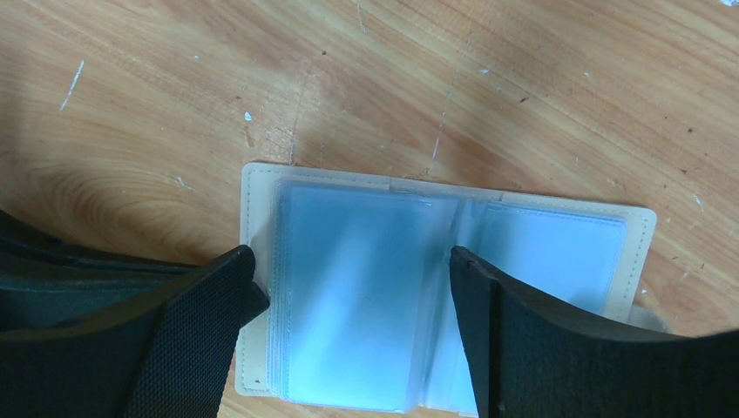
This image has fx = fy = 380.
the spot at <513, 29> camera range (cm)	13
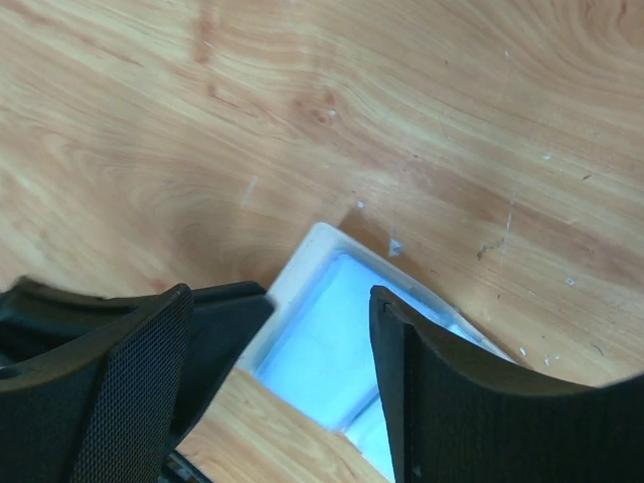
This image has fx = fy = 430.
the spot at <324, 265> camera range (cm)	22
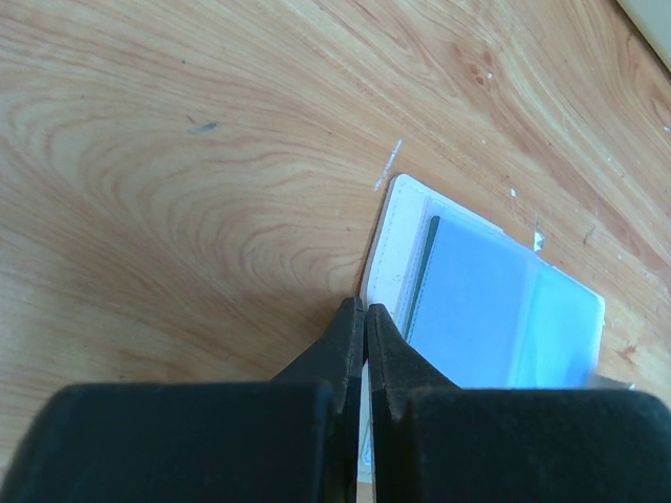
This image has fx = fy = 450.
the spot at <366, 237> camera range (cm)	16
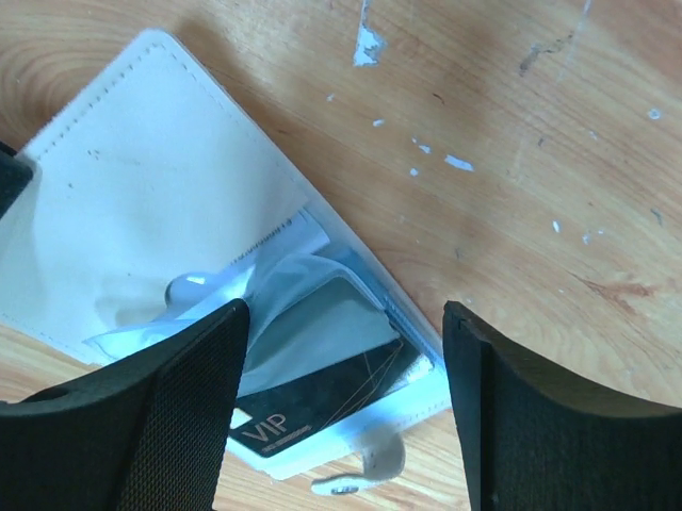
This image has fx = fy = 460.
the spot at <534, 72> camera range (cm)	12
